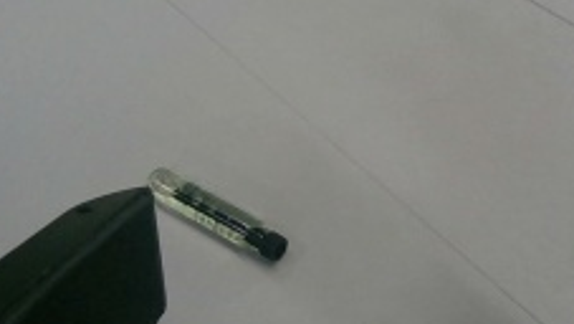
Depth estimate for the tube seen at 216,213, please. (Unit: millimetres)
approx. 180 millimetres
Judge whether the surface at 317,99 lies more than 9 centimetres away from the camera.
yep
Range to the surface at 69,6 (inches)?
approx. 10.1 inches
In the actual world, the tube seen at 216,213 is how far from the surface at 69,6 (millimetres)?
approx. 133 millimetres
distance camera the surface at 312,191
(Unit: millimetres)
approx. 183 millimetres
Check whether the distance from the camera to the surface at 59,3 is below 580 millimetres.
yep
